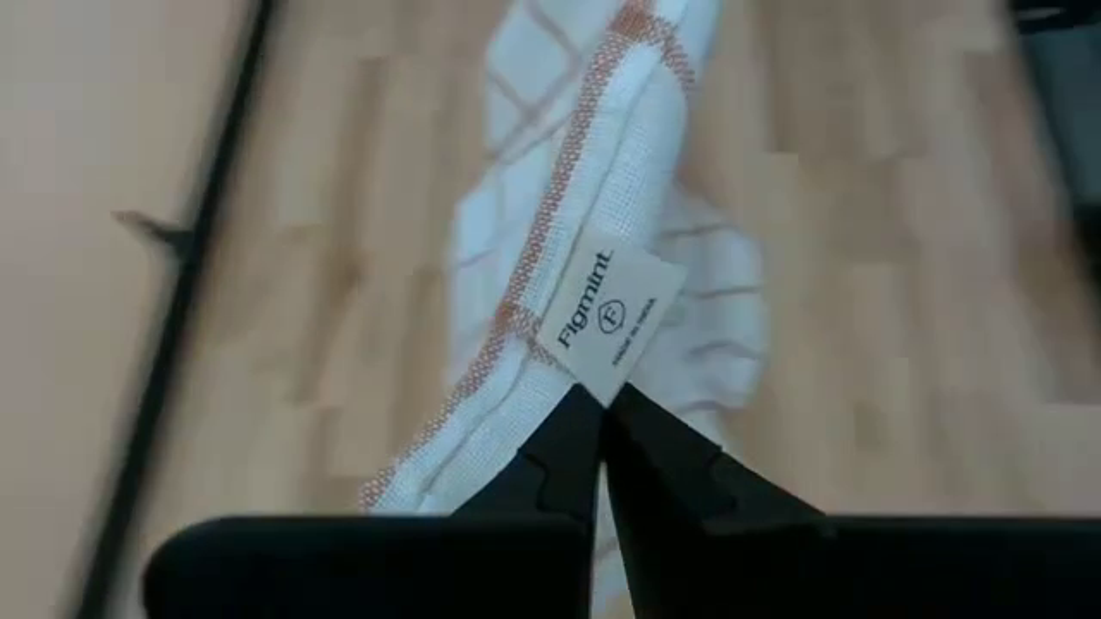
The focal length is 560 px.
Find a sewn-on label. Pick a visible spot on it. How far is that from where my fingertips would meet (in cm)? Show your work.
Where the fingertips would meet: at (606, 413), depth ~ 11.0 cm
Sewn-on label: at (621, 284), depth ~ 10.2 cm
Forward = object depth - fingertip depth = 10.2 - 11.0 = -0.8 cm
Right of the fingertips ~ 0.2 cm
Down from the fingertips ~ -2.5 cm
Straight-line distance = sqrt(forward**2 + right**2 + down**2) = sqrt((-0.8)**2 + 0.2**2 + (-2.5)**2) = 2.6 cm
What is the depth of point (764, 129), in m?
0.528
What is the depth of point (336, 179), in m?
0.526
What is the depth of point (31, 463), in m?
0.441
